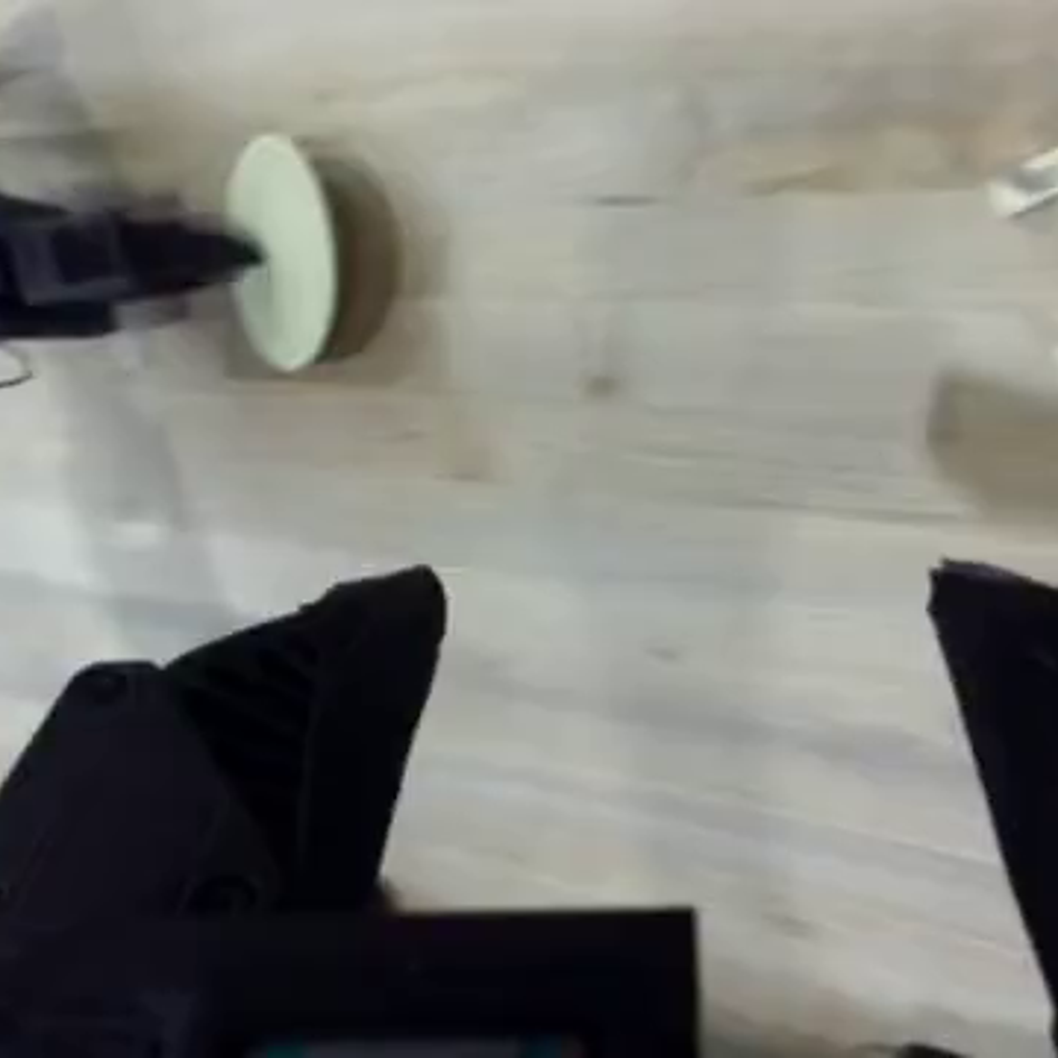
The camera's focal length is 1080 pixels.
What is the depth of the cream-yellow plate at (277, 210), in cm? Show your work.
Real size ~ 11.4 cm
Edge pixels: (275, 135), (293, 370)
Size in pixels = sqrt((293 - 275)**2 + (370 - 135)**2) = 236 px
Depth = focal length * real size / size in pixels = 1080 * 11.4 / 236 = 52.2 cm
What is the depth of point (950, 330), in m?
0.430
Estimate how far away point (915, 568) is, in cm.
45.3
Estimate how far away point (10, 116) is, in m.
0.636
